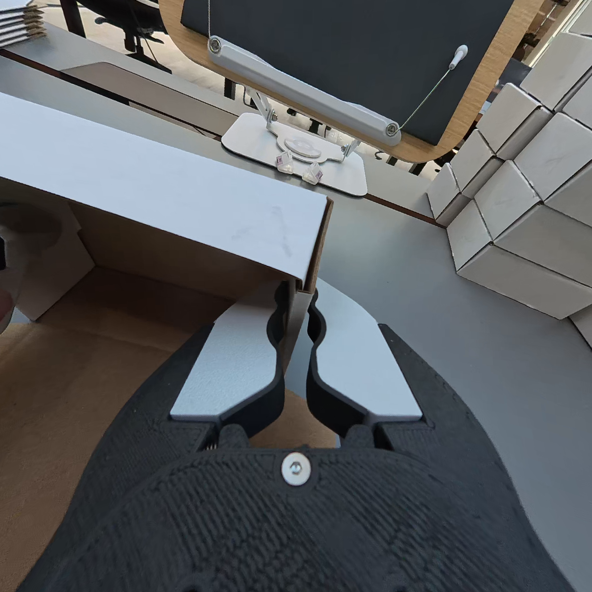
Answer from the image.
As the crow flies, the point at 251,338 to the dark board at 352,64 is 0.30 metres.
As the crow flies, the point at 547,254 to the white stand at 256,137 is 0.41 metres.
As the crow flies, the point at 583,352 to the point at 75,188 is 0.48 metres.
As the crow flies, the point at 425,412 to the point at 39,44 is 0.65 metres.
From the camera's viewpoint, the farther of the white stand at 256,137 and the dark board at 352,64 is the white stand.
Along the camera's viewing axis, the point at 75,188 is 0.08 metres out.
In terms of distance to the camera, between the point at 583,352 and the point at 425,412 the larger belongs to the point at 583,352.
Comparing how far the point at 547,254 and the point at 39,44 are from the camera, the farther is the point at 39,44.
